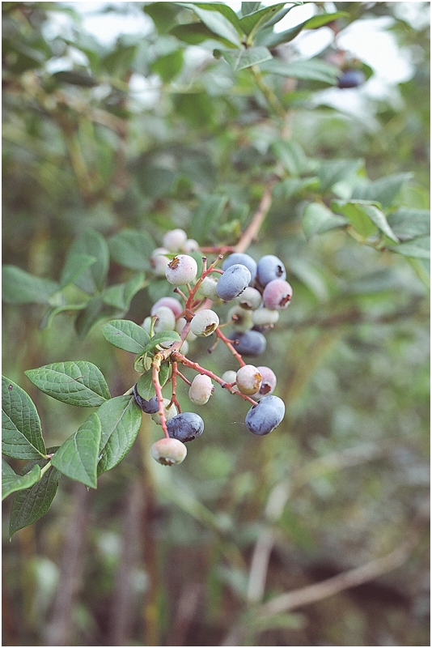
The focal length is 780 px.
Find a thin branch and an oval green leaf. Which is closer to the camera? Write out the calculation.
Thin branch: pixel (256, 219), depth ~ 35.4 cm
Oval green leaf: pixel (72, 382), depth ~ 26.4 cm
Depths: 26.4 < 35.4
Closer to the camera: oval green leaf
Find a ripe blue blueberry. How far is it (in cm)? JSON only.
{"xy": [265, 415], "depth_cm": 26.9}
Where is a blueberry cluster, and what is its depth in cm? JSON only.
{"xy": [203, 320], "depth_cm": 26.5}
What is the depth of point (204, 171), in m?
0.44
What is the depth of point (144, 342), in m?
0.26
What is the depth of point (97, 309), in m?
0.34
